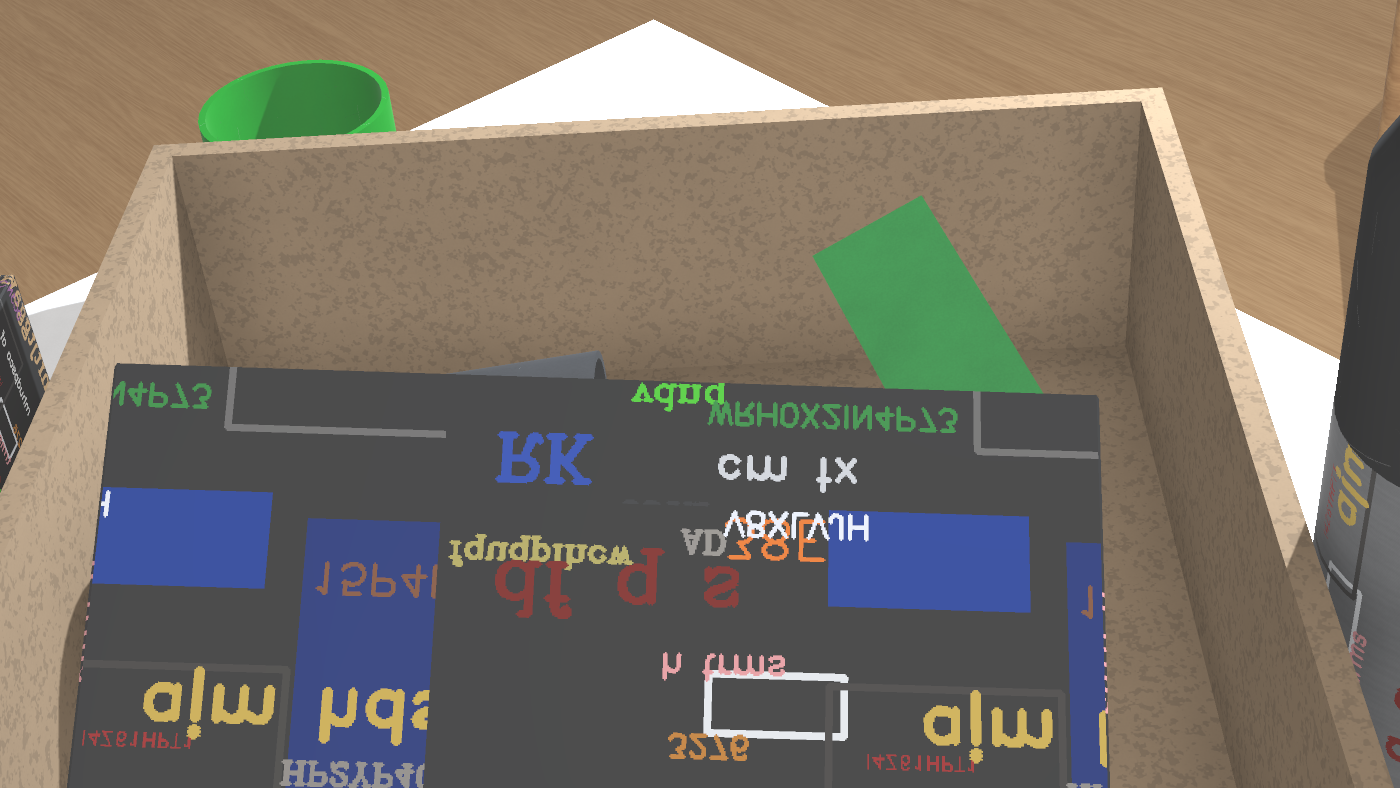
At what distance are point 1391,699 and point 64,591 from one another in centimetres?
41.8

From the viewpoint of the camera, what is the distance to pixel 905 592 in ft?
1.72

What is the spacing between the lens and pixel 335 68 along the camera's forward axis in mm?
911

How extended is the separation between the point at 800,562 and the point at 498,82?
7.444 ft

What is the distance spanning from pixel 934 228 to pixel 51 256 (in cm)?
192.3

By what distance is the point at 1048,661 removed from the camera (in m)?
0.52

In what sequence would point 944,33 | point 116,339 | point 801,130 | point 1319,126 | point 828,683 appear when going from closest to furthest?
point 828,683
point 116,339
point 801,130
point 1319,126
point 944,33

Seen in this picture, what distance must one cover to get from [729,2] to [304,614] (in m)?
2.42

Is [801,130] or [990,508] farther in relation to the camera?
[801,130]

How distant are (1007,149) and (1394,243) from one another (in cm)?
29.6

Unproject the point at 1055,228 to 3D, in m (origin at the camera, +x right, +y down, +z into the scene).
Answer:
(0.143, -0.067, 0.826)

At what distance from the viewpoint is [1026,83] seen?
2621 millimetres

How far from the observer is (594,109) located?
1059 mm

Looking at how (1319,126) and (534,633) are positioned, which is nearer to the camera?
(534,633)

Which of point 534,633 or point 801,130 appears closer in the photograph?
point 534,633

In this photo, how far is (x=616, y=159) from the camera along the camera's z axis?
80.9 cm

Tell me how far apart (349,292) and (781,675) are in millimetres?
390

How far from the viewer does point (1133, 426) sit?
0.82 metres

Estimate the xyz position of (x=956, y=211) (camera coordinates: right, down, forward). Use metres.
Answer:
(0.103, -0.073, 0.821)

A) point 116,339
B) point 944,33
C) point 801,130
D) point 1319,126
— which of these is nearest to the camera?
point 116,339

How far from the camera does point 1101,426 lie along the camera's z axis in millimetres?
819

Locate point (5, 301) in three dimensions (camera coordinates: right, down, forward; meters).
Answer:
(-0.282, -0.038, 0.829)

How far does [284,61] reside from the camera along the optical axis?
2821mm
